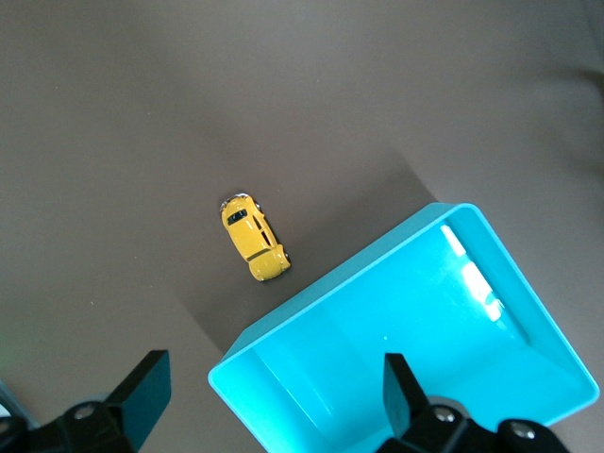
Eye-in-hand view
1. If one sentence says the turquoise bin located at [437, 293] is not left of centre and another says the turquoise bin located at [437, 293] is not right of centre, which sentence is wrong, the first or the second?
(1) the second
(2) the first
1
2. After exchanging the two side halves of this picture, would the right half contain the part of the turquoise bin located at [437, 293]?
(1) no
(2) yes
1
